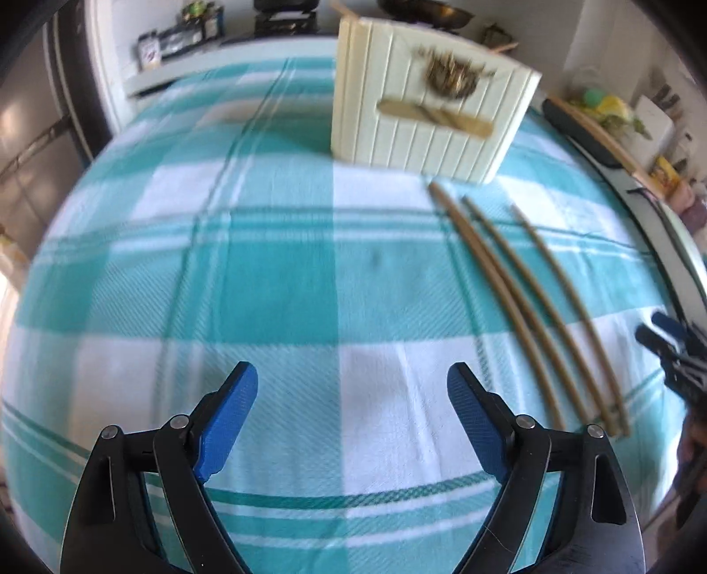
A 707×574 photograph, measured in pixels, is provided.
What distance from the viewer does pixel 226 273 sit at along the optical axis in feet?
0.497

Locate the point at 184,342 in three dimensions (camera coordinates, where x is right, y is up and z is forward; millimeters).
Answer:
(-90, -27, 127)

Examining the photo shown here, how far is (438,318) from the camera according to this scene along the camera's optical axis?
149 mm

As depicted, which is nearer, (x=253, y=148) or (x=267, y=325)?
(x=267, y=325)

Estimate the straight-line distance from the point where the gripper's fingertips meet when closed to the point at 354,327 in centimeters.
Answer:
2.0

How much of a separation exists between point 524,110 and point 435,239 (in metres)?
0.141

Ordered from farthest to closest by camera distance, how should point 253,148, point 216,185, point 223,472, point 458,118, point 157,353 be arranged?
point 253,148 > point 216,185 > point 458,118 > point 157,353 > point 223,472

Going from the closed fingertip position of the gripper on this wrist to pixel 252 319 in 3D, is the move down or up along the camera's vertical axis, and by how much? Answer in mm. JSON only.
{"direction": "up", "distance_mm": 21}

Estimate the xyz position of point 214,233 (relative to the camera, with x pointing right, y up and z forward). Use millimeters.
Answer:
(-92, 40, 166)

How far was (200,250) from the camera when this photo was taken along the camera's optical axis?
0.158 meters

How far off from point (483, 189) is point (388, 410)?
0.212m

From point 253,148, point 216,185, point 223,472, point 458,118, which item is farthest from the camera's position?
point 253,148

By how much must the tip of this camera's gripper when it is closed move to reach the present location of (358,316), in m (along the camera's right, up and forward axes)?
(0.004, 0.022, 0.015)

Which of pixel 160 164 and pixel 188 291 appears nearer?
pixel 188 291

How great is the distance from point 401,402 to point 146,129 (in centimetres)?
45.4

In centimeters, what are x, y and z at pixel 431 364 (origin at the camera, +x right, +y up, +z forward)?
(4.2, -3.7, 13.5)

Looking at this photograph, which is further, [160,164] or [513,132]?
[160,164]

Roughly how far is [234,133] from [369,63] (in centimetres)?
17.1

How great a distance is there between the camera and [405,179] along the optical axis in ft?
0.698

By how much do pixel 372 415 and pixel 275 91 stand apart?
42.1 centimetres

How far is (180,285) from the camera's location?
0.144 m

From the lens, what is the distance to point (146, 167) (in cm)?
20.5

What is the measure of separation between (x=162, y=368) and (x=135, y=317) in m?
0.042

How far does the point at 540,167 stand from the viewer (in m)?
0.278

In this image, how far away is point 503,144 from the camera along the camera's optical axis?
18.1 cm

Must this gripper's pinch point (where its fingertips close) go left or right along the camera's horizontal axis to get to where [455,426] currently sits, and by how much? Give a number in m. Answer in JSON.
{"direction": "right", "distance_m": 0.053}

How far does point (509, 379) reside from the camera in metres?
0.132
